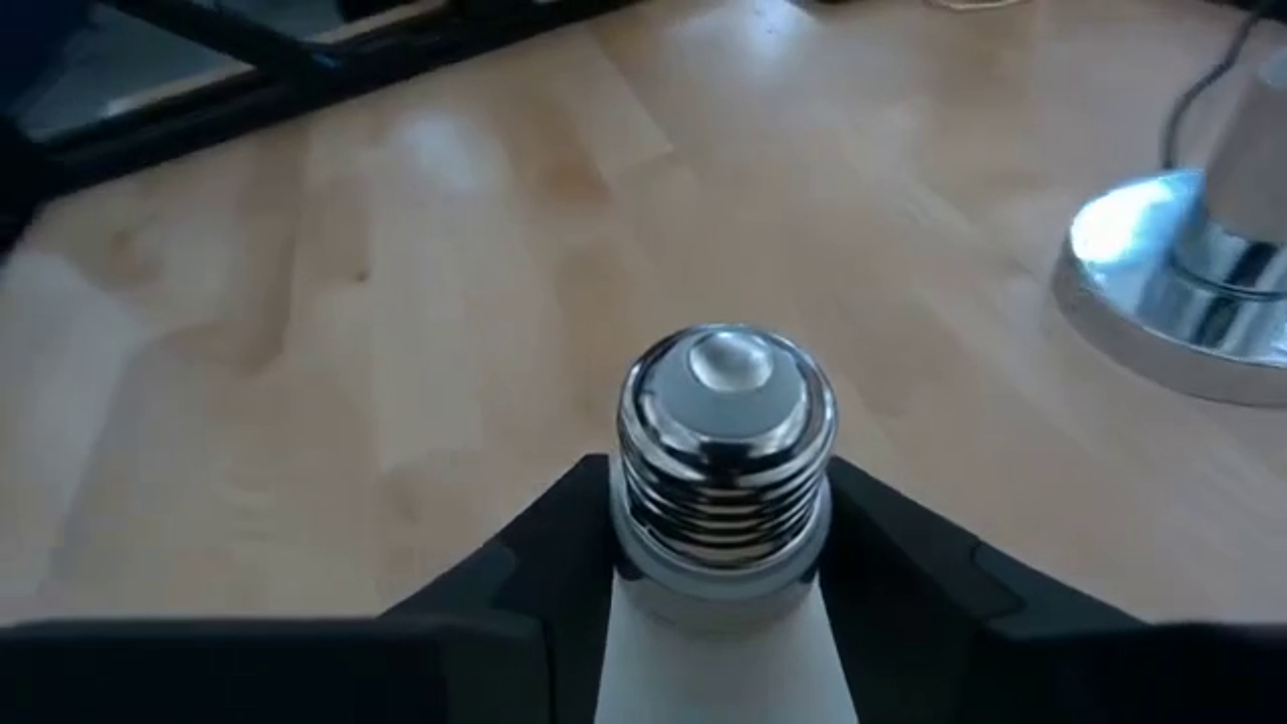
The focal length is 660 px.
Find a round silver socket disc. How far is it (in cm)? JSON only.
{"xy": [1191, 330], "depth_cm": 20.1}
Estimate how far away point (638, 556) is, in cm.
8.7
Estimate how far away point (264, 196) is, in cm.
41.5
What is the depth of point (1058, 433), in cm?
20.3
